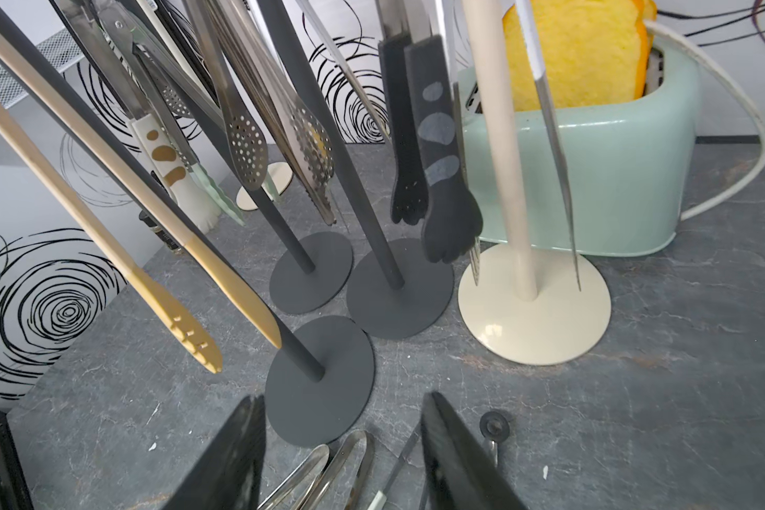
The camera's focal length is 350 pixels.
Q1. The yellow bread slice seen at column 587, row 13 on the left side of the tool? (yes/no)
A1. no

Q2. gripper pushed 40 cm where it points... still short of the yellow bread slice seen at column 587, row 13? (yes/no)
A2. no

Q3. Where is the yellow bread slice seen at column 587, row 13 vertically relative to where my hand is pointing, in the wrist camera image? Tell me briefly.
A3. Nudge it 9.5 cm up.

